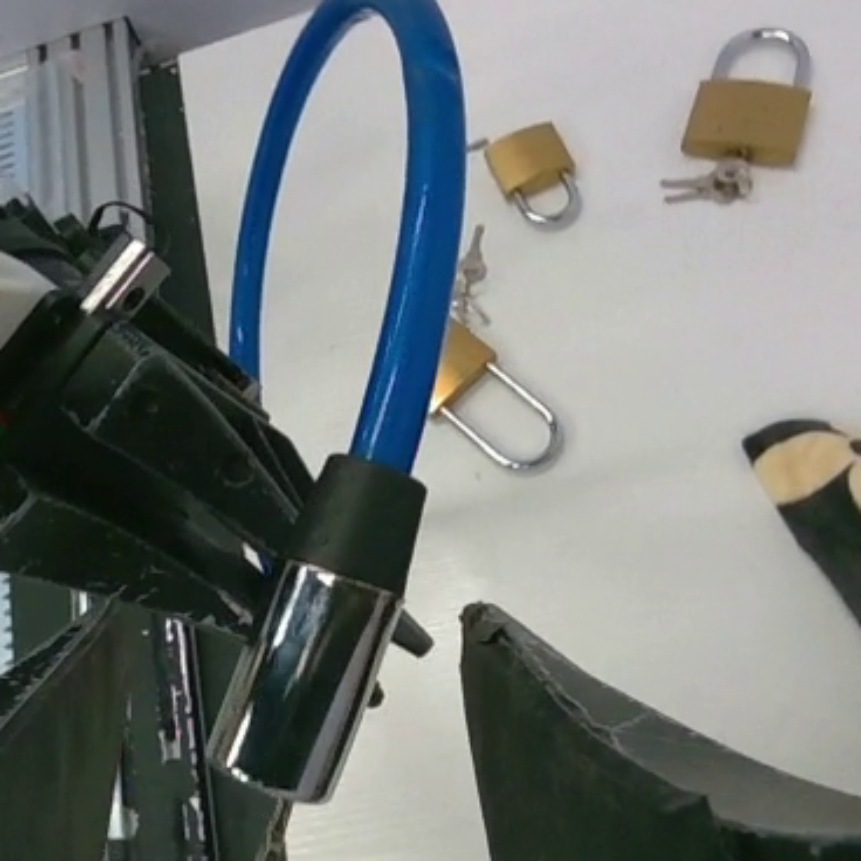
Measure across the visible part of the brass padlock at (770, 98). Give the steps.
Physical size ~ 6.6 cm
Endpoints: (700, 85), (808, 106)
Size in the image = sqrt((808 - 700)**2 + (106 - 85)**2) = 110 px
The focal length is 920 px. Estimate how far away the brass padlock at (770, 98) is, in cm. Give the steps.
Depth = focal length * physical size / size in the image = 920 * 6.6 / 110 = 55.2 cm
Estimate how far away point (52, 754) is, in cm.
9.9
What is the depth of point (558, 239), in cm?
58.6
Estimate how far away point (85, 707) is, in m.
0.12
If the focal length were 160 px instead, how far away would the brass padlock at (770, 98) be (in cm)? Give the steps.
Depth = focal length * physical size / size in the image = 160 * 6.6 / 110 = 9.6 cm
